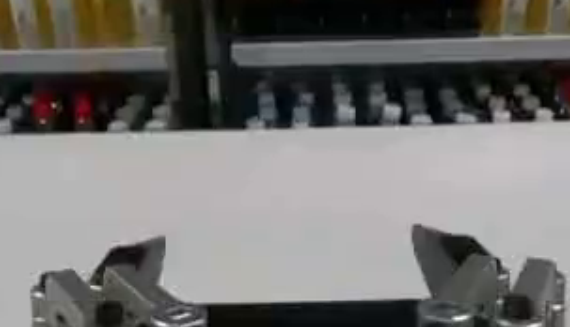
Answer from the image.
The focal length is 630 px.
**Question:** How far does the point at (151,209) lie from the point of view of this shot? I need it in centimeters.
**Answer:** ~47.6 cm.

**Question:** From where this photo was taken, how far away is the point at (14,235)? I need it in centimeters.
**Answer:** ~44.6 cm.

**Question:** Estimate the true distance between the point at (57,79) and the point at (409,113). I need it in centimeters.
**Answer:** ~71.1 cm.

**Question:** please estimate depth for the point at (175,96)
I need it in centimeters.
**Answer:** ~101.3 cm.

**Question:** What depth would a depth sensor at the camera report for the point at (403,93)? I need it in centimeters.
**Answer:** ~123.6 cm.

